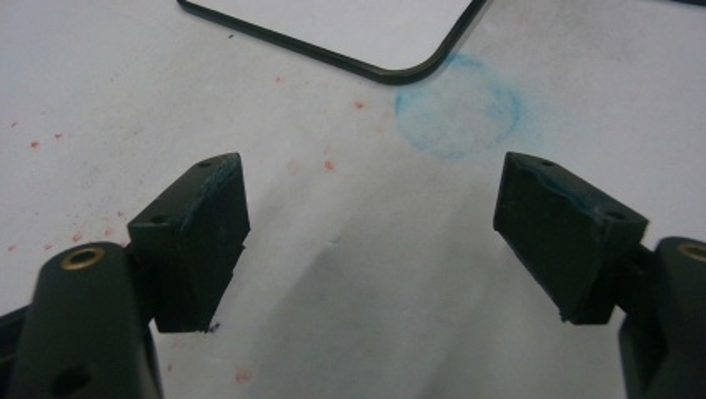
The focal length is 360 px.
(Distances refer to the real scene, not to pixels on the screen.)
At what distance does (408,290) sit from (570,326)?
4.4cm

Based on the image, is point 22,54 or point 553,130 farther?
point 22,54

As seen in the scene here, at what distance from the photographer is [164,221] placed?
0.072 m

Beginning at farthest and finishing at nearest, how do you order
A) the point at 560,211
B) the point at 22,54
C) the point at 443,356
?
the point at 22,54, the point at 443,356, the point at 560,211

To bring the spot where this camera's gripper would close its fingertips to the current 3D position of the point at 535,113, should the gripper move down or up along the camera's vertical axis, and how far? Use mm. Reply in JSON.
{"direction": "up", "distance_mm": 26}

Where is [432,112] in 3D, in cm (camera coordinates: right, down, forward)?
(3.0, -3.3, 13.6)

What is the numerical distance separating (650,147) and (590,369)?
73 millimetres

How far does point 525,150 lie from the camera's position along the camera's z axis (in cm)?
12.3

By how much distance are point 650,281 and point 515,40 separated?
4.39 inches

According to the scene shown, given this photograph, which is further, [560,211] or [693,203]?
[693,203]

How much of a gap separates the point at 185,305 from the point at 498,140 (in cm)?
10.9

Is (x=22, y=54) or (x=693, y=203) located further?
(x=22, y=54)

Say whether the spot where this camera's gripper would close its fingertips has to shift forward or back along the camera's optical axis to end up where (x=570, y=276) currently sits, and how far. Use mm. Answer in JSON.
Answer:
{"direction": "back", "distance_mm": 31}

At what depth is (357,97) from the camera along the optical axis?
0.146m

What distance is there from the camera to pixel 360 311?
109 mm

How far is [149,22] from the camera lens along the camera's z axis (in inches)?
7.77

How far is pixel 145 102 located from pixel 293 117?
7.7 centimetres

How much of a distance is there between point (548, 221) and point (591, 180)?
46 millimetres

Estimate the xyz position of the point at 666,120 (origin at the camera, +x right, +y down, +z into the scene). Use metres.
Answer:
(0.103, -0.026, 0.118)

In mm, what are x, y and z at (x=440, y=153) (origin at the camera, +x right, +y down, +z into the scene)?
(31, -16, 128)

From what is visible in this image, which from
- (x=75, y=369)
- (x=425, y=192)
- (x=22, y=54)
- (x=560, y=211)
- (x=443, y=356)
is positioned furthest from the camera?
(x=22, y=54)

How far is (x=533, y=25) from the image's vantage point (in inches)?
5.72

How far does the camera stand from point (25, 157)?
0.168m

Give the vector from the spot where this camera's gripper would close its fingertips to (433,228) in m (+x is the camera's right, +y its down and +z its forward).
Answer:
(0.021, 0.014, 0.009)

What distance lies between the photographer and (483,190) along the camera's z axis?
0.390ft

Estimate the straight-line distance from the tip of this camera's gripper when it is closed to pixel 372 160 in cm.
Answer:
2.6

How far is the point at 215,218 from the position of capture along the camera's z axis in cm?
8.7
